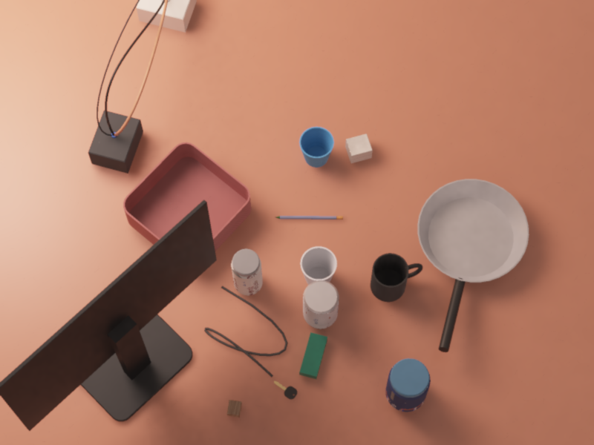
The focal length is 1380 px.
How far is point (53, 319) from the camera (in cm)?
294.8
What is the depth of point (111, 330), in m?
2.646
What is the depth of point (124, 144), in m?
3.028
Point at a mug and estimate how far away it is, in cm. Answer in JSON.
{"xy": [391, 277], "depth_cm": 297.6}
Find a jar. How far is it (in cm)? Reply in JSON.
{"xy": [246, 272], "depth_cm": 284.4}
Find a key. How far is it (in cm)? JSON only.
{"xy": [287, 391], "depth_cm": 288.4}
